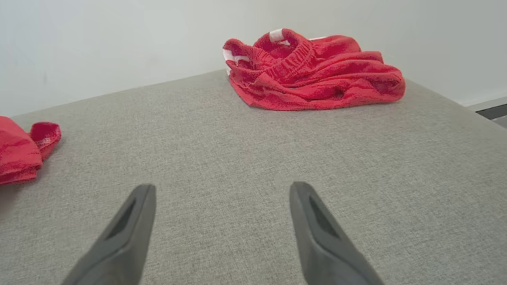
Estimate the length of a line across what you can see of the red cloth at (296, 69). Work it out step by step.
Actual size ≈ 18.1 cm
Edge pixels: (229, 69), (398, 69)
Size in pixels = 398 − 229 = 169 px
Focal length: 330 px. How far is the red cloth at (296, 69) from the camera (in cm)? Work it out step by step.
Distance from the camera = focal length × actual size / size in pixels = 330 × 18.1 / 169 = 35.3 cm
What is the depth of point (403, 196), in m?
0.224
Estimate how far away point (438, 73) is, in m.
0.749
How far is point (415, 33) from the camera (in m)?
0.686
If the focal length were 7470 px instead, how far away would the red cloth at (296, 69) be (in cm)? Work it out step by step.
Distance from the camera = focal length × actual size / size in pixels = 7470 × 18.1 / 169 = 800.0 cm
